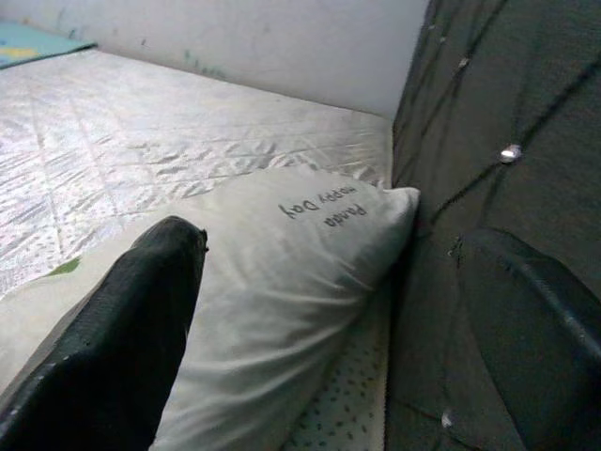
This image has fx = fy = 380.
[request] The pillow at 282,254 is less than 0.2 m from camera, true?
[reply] no
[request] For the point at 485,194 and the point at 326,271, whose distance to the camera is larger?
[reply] the point at 326,271
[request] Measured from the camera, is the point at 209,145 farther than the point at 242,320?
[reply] yes
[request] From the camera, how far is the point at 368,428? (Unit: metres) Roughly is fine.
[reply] 0.43 m
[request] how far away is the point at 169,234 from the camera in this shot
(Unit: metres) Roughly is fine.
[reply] 0.08 m
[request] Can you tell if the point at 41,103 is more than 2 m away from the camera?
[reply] no
